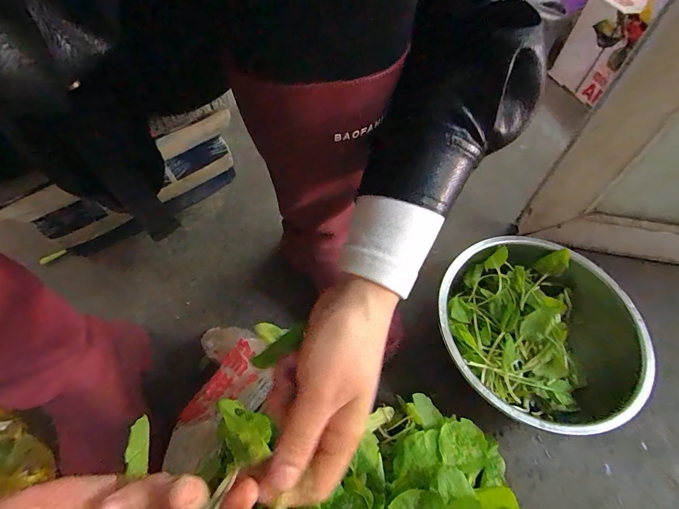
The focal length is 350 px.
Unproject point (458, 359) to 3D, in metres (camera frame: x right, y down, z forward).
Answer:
(0.141, 0.124, 0.418)

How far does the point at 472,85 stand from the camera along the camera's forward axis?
0.219 metres

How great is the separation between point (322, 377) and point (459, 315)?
0.339 metres

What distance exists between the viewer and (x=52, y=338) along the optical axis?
1.017ft

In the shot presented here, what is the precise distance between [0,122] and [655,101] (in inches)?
26.01

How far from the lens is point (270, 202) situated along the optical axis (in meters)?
0.628

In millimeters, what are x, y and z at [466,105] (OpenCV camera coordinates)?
(81, -96, 226)

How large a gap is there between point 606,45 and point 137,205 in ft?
2.942

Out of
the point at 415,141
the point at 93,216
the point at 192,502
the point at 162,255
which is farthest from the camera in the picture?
the point at 162,255

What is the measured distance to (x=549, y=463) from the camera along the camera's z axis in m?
0.449

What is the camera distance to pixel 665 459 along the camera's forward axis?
1.475 feet

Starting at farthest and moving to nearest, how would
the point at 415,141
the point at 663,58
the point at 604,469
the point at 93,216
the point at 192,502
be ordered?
1. the point at 93,216
2. the point at 604,469
3. the point at 663,58
4. the point at 415,141
5. the point at 192,502

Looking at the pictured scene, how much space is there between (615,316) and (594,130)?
276 mm

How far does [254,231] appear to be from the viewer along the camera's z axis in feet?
1.975

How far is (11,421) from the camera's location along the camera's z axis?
431 millimetres

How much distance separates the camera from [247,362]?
0.405 meters

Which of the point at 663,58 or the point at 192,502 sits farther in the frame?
the point at 663,58

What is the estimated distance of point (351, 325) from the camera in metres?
0.211

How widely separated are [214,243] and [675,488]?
719 mm

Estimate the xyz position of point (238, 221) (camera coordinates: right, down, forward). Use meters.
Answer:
(-0.177, -0.058, 0.620)

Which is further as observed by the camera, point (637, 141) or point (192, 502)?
point (637, 141)

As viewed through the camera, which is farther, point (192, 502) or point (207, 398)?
point (207, 398)

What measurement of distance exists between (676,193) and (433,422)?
0.479 meters
